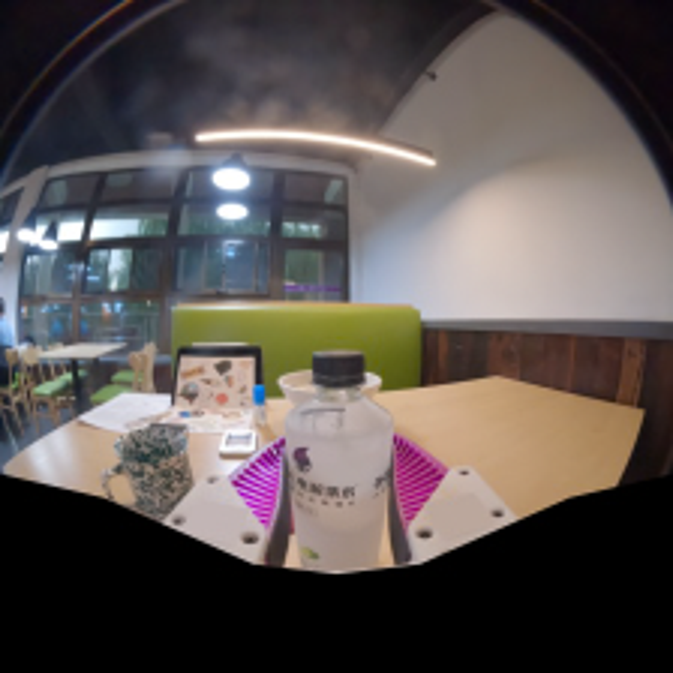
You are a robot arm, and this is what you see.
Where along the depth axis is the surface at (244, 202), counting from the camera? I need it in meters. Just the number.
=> 2.850
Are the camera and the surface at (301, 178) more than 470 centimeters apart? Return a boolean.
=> False
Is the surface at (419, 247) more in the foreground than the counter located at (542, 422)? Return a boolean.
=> False
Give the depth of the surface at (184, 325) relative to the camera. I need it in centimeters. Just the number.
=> 108.5
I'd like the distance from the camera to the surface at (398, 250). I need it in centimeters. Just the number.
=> 211.4
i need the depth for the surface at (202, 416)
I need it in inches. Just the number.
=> 20.3
